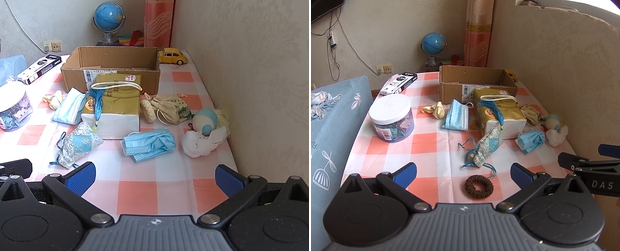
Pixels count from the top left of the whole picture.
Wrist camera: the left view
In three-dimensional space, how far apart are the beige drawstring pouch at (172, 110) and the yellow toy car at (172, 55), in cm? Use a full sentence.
From the beige drawstring pouch at (172, 110) to the yellow toy car at (172, 55) it is 27.2 cm.
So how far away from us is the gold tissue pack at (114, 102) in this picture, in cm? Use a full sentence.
Relative to the camera, the gold tissue pack at (114, 102) sits at a depth of 30.3 cm.
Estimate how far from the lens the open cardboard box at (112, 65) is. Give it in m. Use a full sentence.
From the lens, the open cardboard box at (112, 65) is about 0.501 m away.
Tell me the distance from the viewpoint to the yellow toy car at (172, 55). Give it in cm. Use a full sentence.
Along the camera's viewing axis, the yellow toy car at (172, 55) is 54.2 cm out.
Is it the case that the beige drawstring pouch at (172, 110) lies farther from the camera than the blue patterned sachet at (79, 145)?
yes
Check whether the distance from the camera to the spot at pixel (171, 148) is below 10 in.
no
